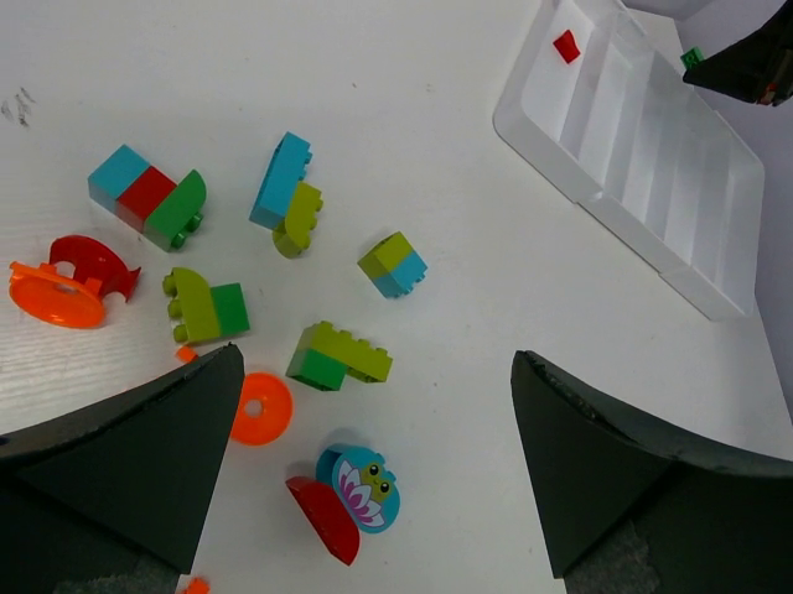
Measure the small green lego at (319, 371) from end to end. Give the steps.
True size ≈ 3.8 cm
Edges: (292, 360), (343, 381)
Size in pixels = √((343 - 292)² + (381 - 360)²) = 55 px
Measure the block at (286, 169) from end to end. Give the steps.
True size ≈ 6.9 cm
Edges: (264, 225), (299, 138)
Size in pixels = √((299 - 264)² + (225 - 138)²) = 94 px
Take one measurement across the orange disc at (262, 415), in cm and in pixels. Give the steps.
True size ≈ 4.6 cm
Edges: (256, 444), (273, 374)
Size in pixels = √((273 - 256)² + (444 - 374)²) = 72 px
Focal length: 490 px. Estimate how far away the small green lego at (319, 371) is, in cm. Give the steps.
Distance from the camera = focal length × true size / size in pixels = 490 × 3.8 / 55 = 33.9 cm
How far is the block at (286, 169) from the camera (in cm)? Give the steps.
Distance from the camera = focal length × true size / size in pixels = 490 × 6.9 / 94 = 36.0 cm
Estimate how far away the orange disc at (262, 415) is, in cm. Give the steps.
Distance from the camera = focal length × true size / size in pixels = 490 × 4.6 / 72 = 31.3 cm
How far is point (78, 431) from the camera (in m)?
0.082
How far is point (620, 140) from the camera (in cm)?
59.3
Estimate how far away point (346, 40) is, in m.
0.428
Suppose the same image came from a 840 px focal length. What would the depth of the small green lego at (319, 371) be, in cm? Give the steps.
Distance from the camera = focal length × true size / size in pixels = 840 × 3.8 / 55 = 58.0 cm
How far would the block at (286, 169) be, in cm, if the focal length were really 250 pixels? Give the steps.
Distance from the camera = focal length × true size / size in pixels = 250 × 6.9 / 94 = 18.4 cm
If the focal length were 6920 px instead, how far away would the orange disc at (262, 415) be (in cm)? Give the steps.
Distance from the camera = focal length × true size / size in pixels = 6920 × 4.6 / 72 = 442.1 cm
